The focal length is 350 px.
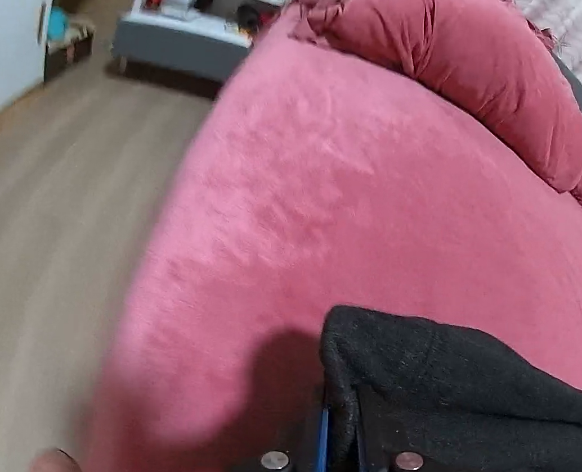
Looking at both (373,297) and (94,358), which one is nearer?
(373,297)

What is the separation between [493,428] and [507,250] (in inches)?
9.93

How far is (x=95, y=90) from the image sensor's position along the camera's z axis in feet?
3.49

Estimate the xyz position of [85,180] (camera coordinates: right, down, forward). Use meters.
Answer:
(-0.543, -0.168, 0.795)

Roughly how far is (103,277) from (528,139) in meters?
1.02

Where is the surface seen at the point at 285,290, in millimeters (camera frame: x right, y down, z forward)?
(-3, 31, 198)

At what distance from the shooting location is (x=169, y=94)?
3.873 feet

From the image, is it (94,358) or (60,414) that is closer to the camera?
(60,414)

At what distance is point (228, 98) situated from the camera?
0.35m

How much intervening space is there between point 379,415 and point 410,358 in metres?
0.06

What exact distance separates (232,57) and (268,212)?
1038mm

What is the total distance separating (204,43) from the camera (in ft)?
3.37

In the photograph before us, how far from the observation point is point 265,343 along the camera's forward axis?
0.17 m

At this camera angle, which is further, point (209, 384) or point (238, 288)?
point (238, 288)

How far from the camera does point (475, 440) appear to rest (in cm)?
14.0

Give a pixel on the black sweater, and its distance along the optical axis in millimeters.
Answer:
(482, 392), 146 millimeters

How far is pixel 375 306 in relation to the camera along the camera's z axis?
214 millimetres

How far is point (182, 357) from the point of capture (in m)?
0.15
